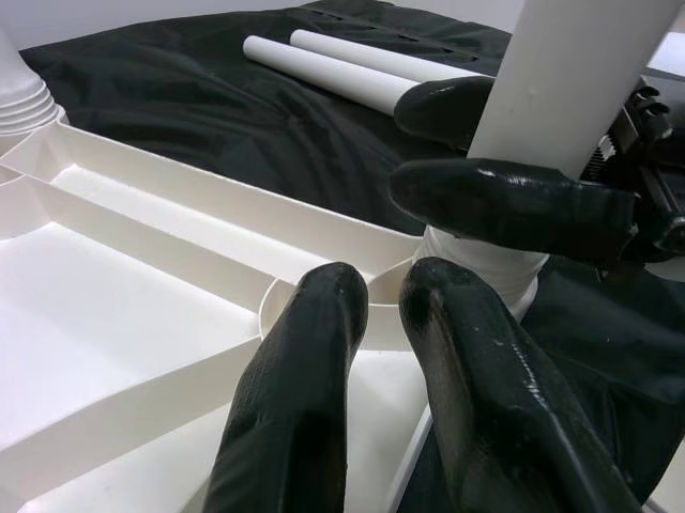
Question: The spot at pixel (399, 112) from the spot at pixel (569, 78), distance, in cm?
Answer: 8.5 cm

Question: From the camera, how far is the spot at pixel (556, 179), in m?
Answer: It's roughly 0.122 m from the lens.

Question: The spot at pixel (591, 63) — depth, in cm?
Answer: Maybe 11.4 cm.

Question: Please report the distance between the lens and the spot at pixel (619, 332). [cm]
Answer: It's about 24.2 cm away.

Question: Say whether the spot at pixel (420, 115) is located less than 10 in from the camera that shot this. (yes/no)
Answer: yes

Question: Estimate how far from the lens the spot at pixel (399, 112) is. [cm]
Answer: Depth: 19.3 cm.

